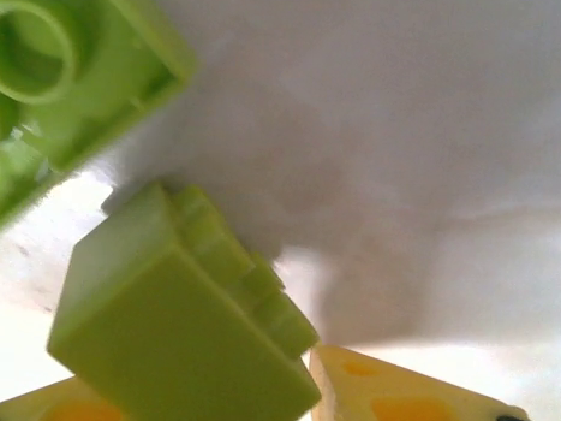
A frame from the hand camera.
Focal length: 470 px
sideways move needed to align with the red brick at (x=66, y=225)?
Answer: The camera can't see the red brick from here.
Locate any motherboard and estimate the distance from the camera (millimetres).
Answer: I don't see the motherboard anywhere in the frame.
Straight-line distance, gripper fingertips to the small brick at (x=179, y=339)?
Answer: Looks like 41 mm.
